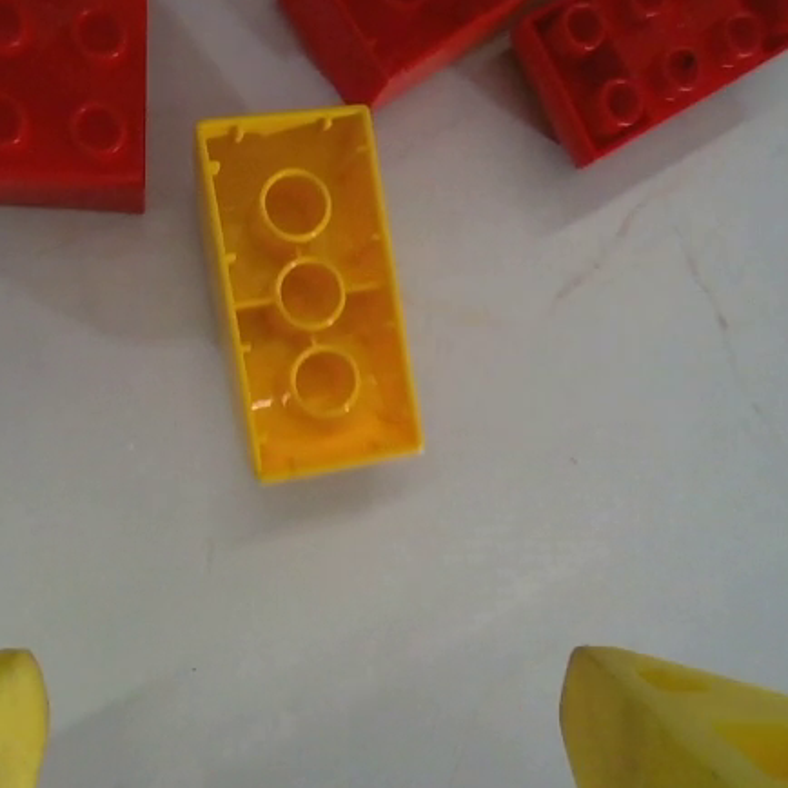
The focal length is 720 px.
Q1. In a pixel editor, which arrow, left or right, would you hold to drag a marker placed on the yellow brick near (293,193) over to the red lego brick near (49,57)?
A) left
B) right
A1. A

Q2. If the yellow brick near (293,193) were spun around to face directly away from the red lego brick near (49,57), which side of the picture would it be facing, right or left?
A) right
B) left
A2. A

